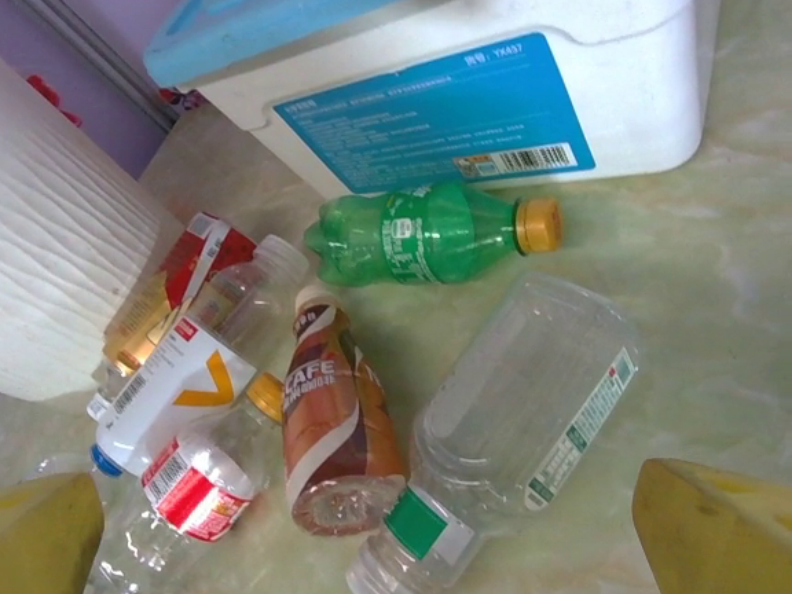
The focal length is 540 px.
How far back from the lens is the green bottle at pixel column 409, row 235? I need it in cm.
30.6 centimeters
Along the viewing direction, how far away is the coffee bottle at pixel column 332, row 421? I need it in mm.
259 millimeters
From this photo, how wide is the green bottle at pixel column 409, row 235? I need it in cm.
5.6 centimeters
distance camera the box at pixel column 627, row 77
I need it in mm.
246 millimeters
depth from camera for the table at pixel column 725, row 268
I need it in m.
0.254 meters
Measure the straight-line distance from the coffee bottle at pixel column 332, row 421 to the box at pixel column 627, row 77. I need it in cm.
21.3 centimeters
